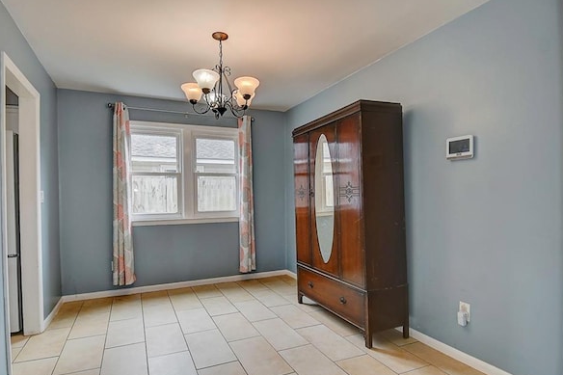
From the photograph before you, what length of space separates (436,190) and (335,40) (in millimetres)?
1482

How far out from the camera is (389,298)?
2.73 metres

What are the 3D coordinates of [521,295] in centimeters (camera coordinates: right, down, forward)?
(149, 67, 206)

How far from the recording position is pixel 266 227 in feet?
16.2

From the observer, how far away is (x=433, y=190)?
104 inches

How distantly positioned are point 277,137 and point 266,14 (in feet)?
8.96

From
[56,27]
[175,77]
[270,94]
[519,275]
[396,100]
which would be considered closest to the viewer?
[519,275]

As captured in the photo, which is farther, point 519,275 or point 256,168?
point 256,168

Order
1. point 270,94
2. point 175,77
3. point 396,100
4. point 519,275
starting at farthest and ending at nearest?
point 270,94 → point 175,77 → point 396,100 → point 519,275

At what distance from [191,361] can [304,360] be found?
84 centimetres

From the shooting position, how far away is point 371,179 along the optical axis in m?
2.72

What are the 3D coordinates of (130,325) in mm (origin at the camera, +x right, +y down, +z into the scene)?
(-1451, 1325, 3091)

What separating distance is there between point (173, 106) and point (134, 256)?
6.72 feet

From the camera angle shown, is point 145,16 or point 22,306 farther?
point 22,306

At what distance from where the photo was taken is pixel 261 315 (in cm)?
332

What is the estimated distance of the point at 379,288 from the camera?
8.83ft

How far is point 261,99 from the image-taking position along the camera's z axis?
4465 millimetres

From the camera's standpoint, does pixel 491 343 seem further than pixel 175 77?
No

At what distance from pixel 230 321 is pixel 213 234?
1635 millimetres

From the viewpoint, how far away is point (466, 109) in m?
2.40

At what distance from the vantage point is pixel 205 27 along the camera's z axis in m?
2.51

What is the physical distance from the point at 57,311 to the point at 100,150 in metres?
1.89

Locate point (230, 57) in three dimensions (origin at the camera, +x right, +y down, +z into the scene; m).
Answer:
(-0.47, -1.21, 3.07)
